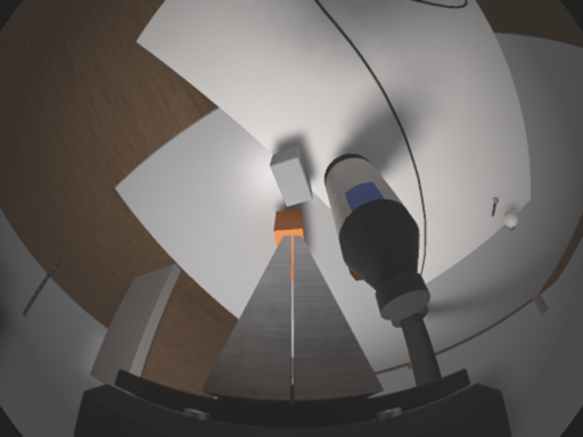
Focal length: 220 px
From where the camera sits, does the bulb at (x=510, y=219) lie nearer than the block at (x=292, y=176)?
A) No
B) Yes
A
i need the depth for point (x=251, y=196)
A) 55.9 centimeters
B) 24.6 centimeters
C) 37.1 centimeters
B
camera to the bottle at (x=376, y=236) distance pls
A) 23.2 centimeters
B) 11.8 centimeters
B
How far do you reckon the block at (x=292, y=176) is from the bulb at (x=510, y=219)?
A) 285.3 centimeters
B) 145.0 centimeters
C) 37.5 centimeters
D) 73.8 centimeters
C
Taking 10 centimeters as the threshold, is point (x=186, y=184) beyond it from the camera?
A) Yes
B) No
A
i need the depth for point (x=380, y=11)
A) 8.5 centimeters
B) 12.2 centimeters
B
